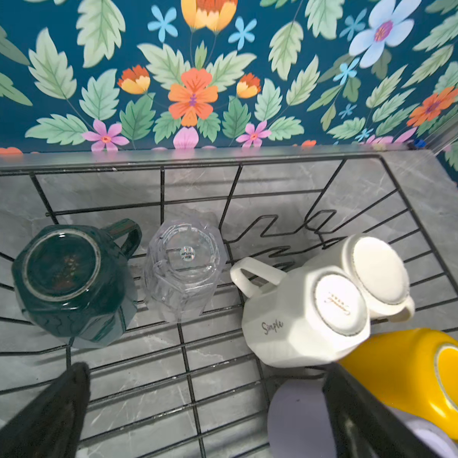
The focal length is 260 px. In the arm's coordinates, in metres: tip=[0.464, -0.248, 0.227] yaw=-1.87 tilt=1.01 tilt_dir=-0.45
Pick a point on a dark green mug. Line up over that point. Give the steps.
Dark green mug: pixel (74, 280)
Going straight down, the gripper lands at: (161, 387)
Error right in the picture ≈ -0.071 m
Error up in the picture ≈ 0.056 m
Picture right, in the arm's axes = (cos(yaw), sin(yaw)) = (cos(-1.87), sin(-1.87)) = (-0.295, -0.956)
Picture up, in the arm's axes = (-sin(yaw), cos(yaw)) = (0.956, -0.295)
Move = error right · picture right + error up · picture up = -0.071 · (-0.295, -0.956) + 0.056 · (0.956, -0.295) = (0.074, 0.051) m
Target = tip + move = (0.464, -0.248) + (0.074, 0.051) = (0.538, -0.197) m
Length of the move = √(0.074² + 0.051²) = 0.090 m
Lined up already (within 0.02 m)? 0.090 ≥ 0.02, so no
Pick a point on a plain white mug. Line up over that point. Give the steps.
Plain white mug: pixel (305, 325)
Going straight down, the gripper lands at: (161, 387)
Error right in the picture ≈ 0.094 m
Error up in the picture ≈ 0.035 m
Picture right, in the arm's axes = (cos(yaw), sin(yaw)) = (cos(-1.87), sin(-1.87)) = (-0.295, -0.956)
Picture up, in the arm's axes = (-sin(yaw), cos(yaw)) = (0.956, -0.295)
Move = error right · picture right + error up · picture up = 0.094 · (-0.295, -0.956) + 0.035 · (0.956, -0.295) = (0.006, -0.100) m
Target = tip + move = (0.464, -0.248) + (0.006, -0.100) = (0.470, -0.348) m
Length of the move = √(0.006² + (-0.100)²) = 0.100 m
Lined up already (within 0.02 m)? 0.100 ≥ 0.02, so no
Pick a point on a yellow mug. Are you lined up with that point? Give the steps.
Yellow mug: pixel (415, 368)
Going straight down, the gripper lands at: (161, 387)
Error right in the picture ≈ 0.198 m
Error up in the picture ≈ 0.010 m
Picture right, in the arm's axes = (cos(yaw), sin(yaw)) = (cos(-1.87), sin(-1.87)) = (-0.295, -0.956)
Picture up, in the arm's axes = (-sin(yaw), cos(yaw)) = (0.956, -0.295)
Move = error right · picture right + error up · picture up = 0.198 · (-0.295, -0.956) + 0.010 · (0.956, -0.295) = (-0.049, -0.192) m
Target = tip + move = (0.464, -0.248) + (-0.049, -0.192) = (0.415, -0.440) m
Length of the move = √((-0.049)² + (-0.192)²) = 0.198 m
Lined up (within 0.02 m)? 0.198 ≥ 0.02, so no
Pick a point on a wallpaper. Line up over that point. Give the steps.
Wallpaper: pixel (15, 77)
Going straight down, the gripper lands at: (161, 387)
Error right in the picture ≈ -0.190 m
Error up in the picture ≈ 0.280 m
Picture right, in the arm's axes = (cos(yaw), sin(yaw)) = (cos(-1.87), sin(-1.87)) = (-0.295, -0.956)
Picture up, in the arm's axes = (-sin(yaw), cos(yaw)) = (0.956, -0.295)
Move = error right · picture right + error up · picture up = -0.190 · (-0.295, -0.956) + 0.280 · (0.956, -0.295) = (0.324, 0.099) m
Target = tip + move = (0.464, -0.248) + (0.324, 0.099) = (0.788, -0.149) m
Length of the move = √(0.324² + 0.099²) = 0.339 m
Lined up already (within 0.02 m)? 0.339 ≥ 0.02, so no
